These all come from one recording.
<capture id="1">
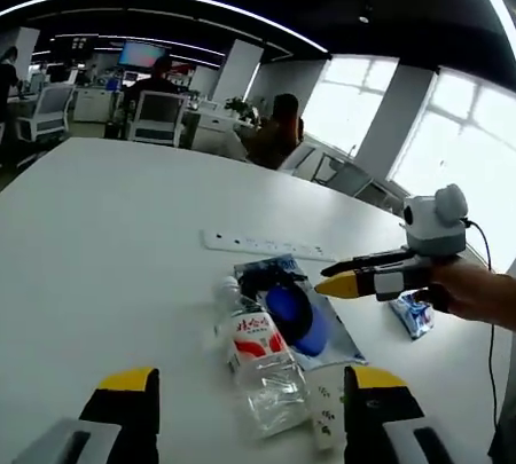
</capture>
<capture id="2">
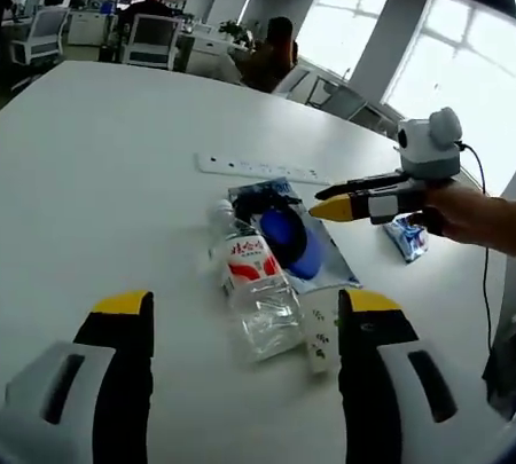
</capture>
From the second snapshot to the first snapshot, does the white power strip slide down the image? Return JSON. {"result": "yes"}
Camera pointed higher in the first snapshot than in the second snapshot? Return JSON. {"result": "yes"}
